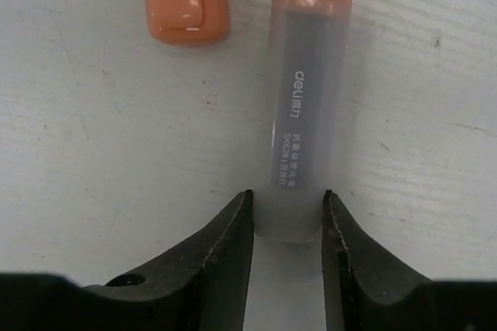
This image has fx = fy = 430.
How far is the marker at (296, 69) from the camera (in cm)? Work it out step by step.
True span ≈ 2.2 cm
Edges: (268, 67), (341, 73)
Apparent span = √((341 - 268)² + (73 - 67)²) = 73 px
Depth = focal length × true span / apparent span = 430 × 2.2 / 73 = 13.0 cm
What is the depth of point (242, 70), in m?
0.140
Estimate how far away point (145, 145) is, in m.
0.147
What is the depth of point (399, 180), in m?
0.150
